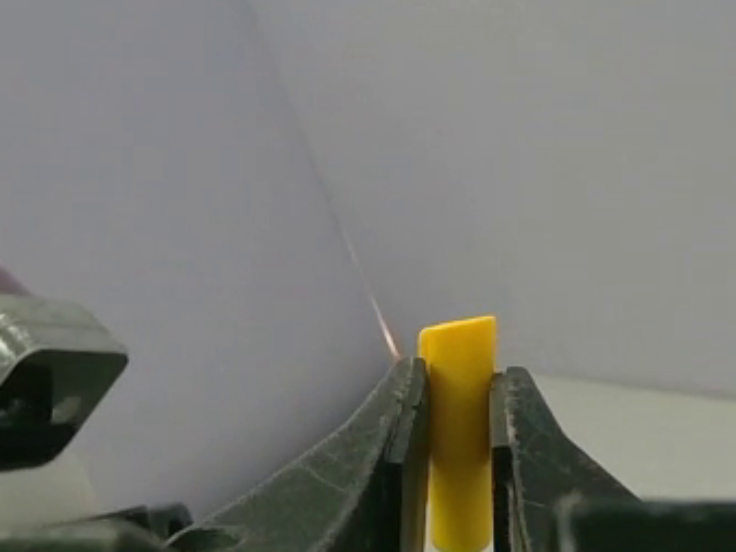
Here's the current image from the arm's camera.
[request] Is the point at (357, 546) farther from the camera than the point at (44, 108), or is it the other way around?
A. the point at (357, 546) B. the point at (44, 108)
[reply] B
[request] Work out whether the point at (339, 531) or the point at (431, 315) is the more distant one.
A. the point at (339, 531) B. the point at (431, 315)
[reply] B
[request] From the camera's point of view, is the point at (46, 241) more than 40 cm away?
A. Yes B. No
[reply] A
[request] How far into the scene is the point at (158, 334), counting from the camera?
A. 85.0 cm B. 57.5 cm
[reply] A
[request] Q: distance between the point at (158, 334) and the point at (46, 241)?
A. 13.3 cm B. 6.2 cm C. 2.9 cm
[reply] A
[request] How much distance separates the camera from the point at (630, 12)?
A. 119.2 cm B. 240.1 cm C. 59.2 cm
[reply] C
